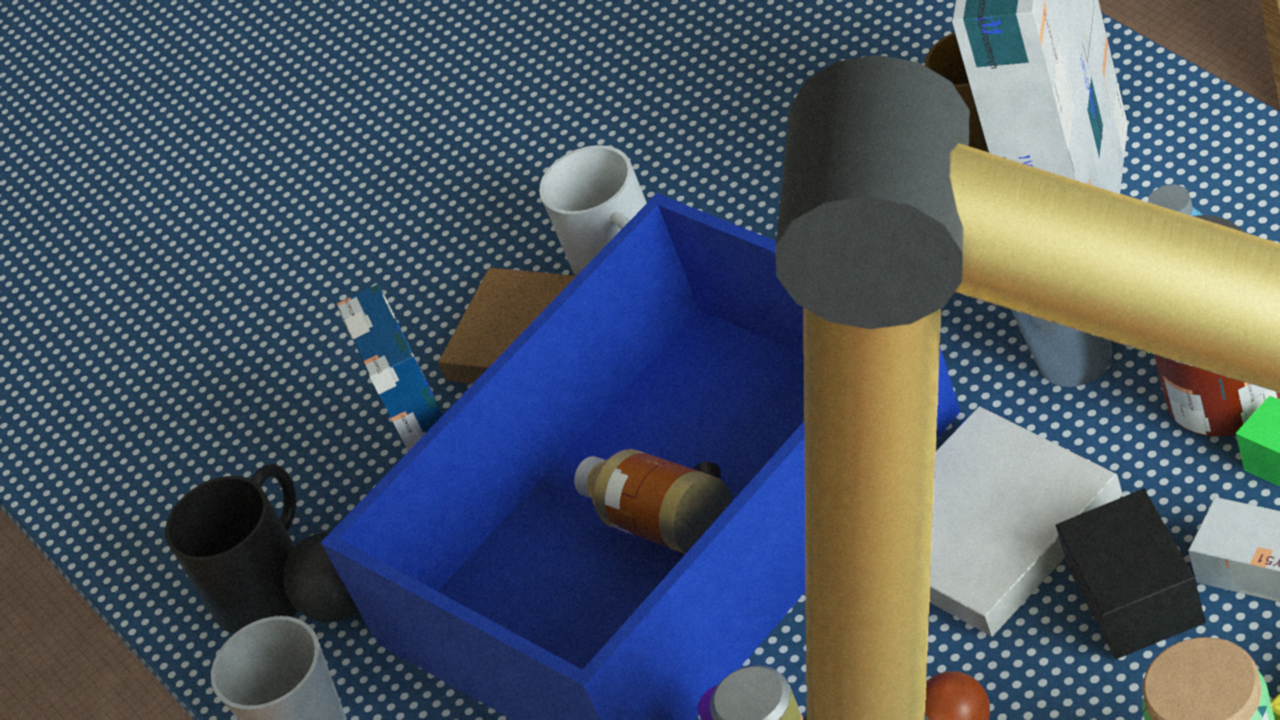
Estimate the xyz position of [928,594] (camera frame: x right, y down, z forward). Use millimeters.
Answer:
(154, 125, 1656)

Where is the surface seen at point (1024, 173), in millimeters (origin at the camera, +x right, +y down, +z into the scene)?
(176, -86, 1419)

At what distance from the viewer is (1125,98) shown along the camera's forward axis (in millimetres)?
2440

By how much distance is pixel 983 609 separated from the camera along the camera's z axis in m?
2.11

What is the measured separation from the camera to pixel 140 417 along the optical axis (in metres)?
2.52

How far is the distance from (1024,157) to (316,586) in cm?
59.8

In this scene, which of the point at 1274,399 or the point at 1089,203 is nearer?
the point at 1089,203

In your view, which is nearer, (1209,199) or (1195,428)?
(1195,428)

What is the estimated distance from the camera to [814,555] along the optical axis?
1613 millimetres

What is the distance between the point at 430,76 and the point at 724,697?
0.90 m

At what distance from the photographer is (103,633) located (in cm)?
365.4

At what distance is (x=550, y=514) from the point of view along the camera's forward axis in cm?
230.9

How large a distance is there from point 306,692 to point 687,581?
283 mm

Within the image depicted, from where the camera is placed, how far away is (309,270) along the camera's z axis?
8.460 feet

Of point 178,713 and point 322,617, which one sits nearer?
point 322,617

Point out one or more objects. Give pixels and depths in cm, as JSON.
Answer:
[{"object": "box", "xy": [390, 364], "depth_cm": 223.2}]

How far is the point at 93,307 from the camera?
2626 millimetres

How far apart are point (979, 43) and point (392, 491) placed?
1.716 feet
